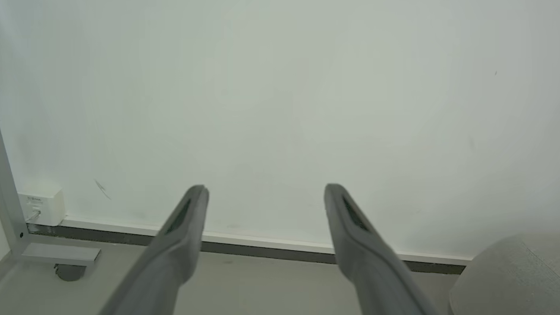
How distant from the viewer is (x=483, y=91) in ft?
2.245

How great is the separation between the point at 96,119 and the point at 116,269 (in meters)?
0.380

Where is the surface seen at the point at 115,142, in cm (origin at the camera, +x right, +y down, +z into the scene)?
(-38.9, -3.5, 65.8)

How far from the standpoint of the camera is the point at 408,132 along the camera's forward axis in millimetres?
713

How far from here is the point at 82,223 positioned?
2.390 feet

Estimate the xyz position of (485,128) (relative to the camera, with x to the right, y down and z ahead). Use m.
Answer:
(0.496, -0.069, 0.725)

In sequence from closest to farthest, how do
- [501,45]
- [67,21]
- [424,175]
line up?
[67,21]
[501,45]
[424,175]

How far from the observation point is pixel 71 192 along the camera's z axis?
70.2 cm

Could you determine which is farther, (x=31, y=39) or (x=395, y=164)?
(x=395, y=164)

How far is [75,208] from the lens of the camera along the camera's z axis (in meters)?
0.722

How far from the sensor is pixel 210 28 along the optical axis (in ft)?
1.902

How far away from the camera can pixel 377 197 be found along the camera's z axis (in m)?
0.786

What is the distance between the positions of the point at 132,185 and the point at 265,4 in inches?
20.60

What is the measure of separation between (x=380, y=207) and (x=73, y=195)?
815 millimetres

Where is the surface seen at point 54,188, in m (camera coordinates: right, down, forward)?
(-0.567, 0.078, 0.681)

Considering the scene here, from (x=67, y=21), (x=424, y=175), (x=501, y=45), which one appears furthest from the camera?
(x=424, y=175)

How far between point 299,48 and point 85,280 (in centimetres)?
73.2

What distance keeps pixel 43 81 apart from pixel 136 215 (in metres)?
0.381

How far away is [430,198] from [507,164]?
0.689ft

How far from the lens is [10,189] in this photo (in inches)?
21.54

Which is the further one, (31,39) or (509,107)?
(509,107)

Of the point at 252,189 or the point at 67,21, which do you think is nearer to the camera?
the point at 67,21

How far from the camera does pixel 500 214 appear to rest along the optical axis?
84.7 cm
